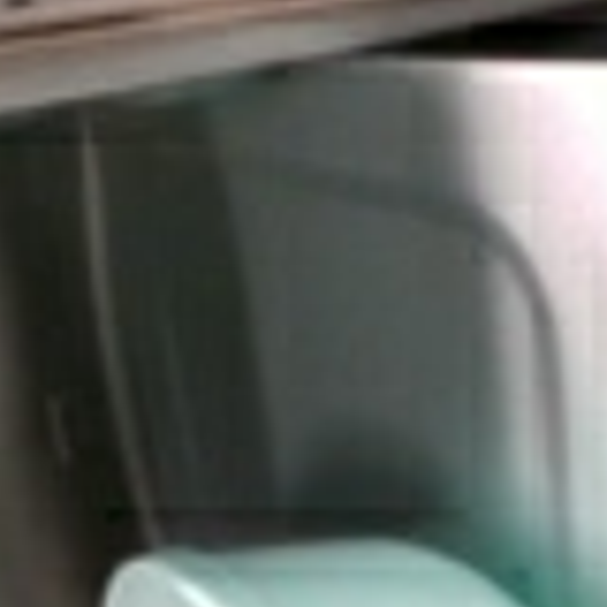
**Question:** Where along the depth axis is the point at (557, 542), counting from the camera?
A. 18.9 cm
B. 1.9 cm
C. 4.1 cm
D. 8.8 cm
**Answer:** A

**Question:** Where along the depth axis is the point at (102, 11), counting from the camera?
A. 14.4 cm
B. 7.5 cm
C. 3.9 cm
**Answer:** A

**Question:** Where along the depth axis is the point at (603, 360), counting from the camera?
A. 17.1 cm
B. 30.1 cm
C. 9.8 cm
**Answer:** A

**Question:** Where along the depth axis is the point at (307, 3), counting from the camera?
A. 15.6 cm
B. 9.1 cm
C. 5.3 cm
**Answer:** A

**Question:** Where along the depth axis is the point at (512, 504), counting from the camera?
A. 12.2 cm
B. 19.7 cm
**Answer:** B

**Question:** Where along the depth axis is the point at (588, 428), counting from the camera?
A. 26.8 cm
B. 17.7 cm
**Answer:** B

